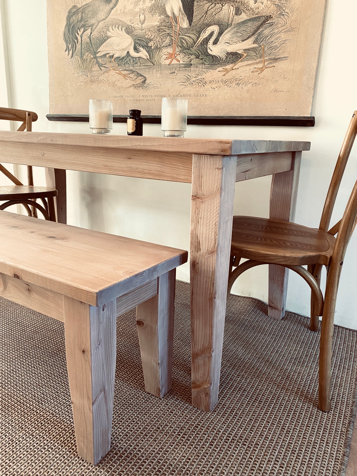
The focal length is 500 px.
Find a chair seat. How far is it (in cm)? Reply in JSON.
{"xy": [280, 242], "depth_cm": 155.1}
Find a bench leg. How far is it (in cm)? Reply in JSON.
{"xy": [90, 373], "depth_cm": 117.6}
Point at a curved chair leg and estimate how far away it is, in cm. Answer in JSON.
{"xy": [327, 337], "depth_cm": 141.4}
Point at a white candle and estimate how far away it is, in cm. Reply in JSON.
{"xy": [174, 116], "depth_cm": 155.8}
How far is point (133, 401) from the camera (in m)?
1.47
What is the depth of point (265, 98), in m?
1.95
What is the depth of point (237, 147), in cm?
122.8
